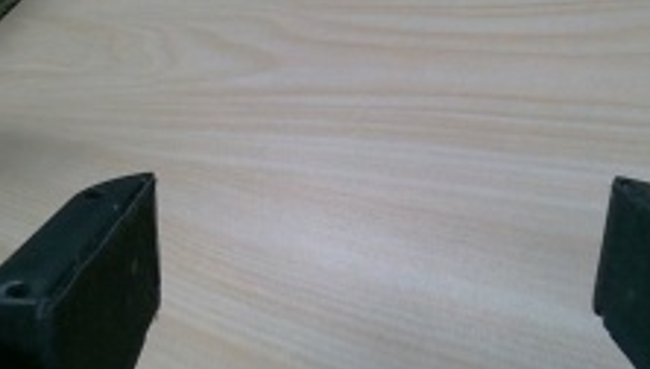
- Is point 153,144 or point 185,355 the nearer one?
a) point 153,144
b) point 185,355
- b)
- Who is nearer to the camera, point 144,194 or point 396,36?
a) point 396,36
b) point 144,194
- b)
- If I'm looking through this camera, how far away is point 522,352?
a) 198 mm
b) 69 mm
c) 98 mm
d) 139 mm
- d)
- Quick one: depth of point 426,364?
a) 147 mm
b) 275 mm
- a)
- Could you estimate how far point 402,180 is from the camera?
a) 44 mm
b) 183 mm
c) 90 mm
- b)
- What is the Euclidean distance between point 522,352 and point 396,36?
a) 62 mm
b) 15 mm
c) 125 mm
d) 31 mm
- c)
